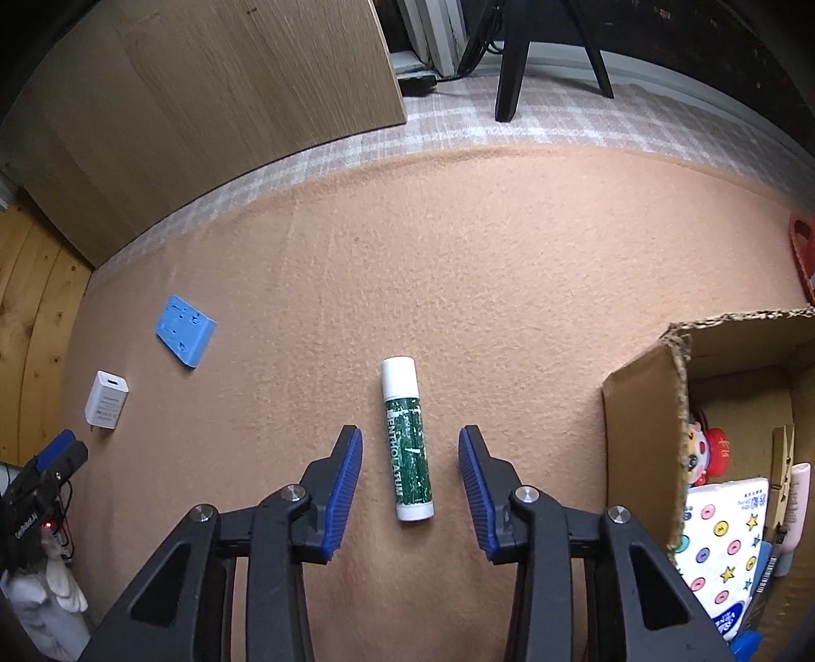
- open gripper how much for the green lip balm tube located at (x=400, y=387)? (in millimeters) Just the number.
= 14
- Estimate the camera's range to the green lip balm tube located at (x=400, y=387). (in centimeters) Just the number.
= 13.3
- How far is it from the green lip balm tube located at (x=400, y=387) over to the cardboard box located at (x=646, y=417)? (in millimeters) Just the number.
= 98
